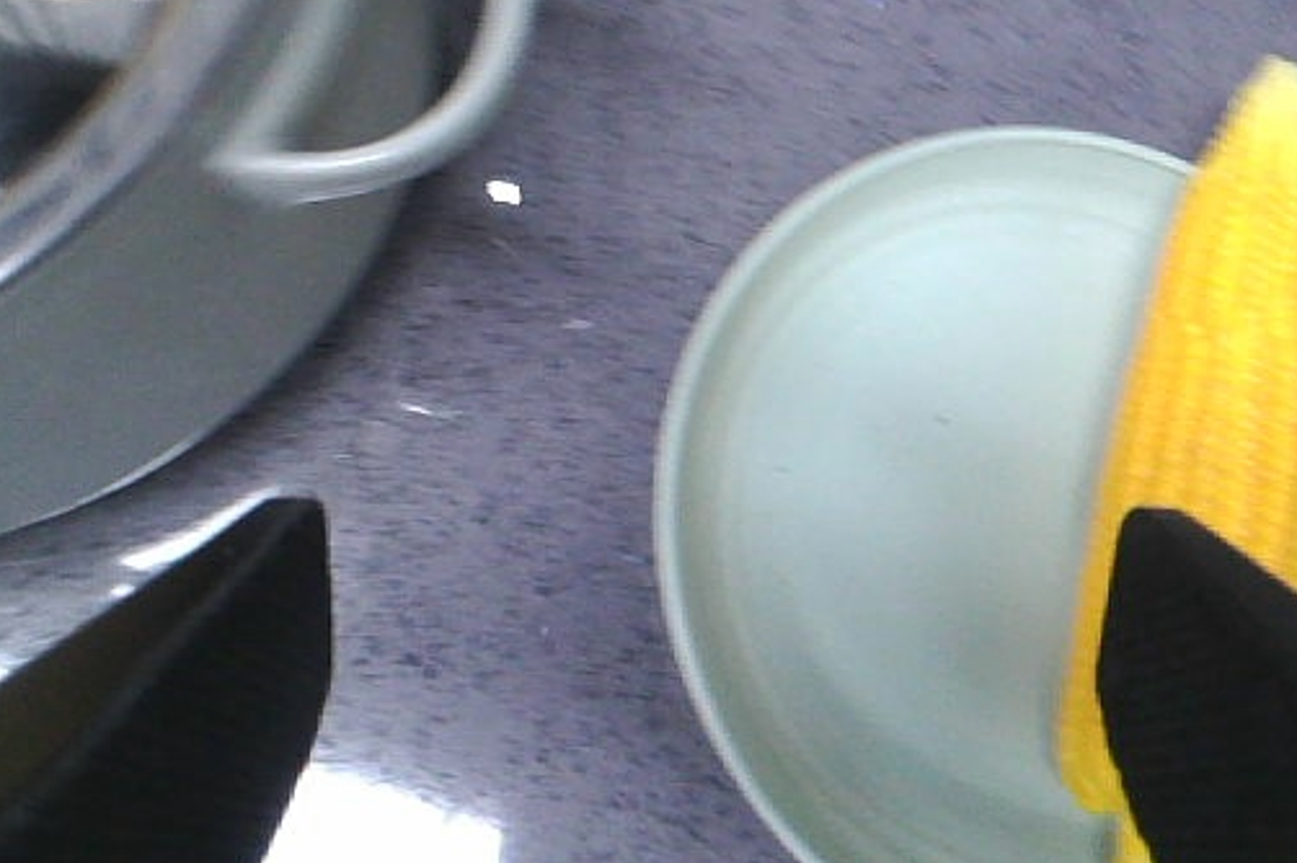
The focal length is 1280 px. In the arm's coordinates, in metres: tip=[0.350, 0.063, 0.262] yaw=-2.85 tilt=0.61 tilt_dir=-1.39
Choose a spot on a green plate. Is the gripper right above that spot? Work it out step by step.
Green plate: pixel (890, 419)
Going straight down, the gripper lands at: (647, 586)
Offset right in the picture ≈ 0.061 m
Offset up in the picture ≈ 0.042 m
Picture right, in the arm's axes = (cos(yaw), sin(yaw)) = (cos(-2.85), sin(-2.85)) = (-0.958, -0.287)
Picture up, in the arm's axes = (-sin(yaw), cos(yaw)) = (0.287, -0.958)
Move = offset right * picture right + offset up * picture up = 0.061 * (-0.958, -0.287) + 0.042 * (0.287, -0.958) = (-0.046, -0.058) m
Target = tip + move = (0.350, 0.063) + (-0.046, -0.058) = (0.304, 0.005) m
Distance to move = sqrt((-0.046)^2 + (-0.058)^2) = 0.074 m
Lined up (within 0.02 m)? 0.074 >= 0.02, so no
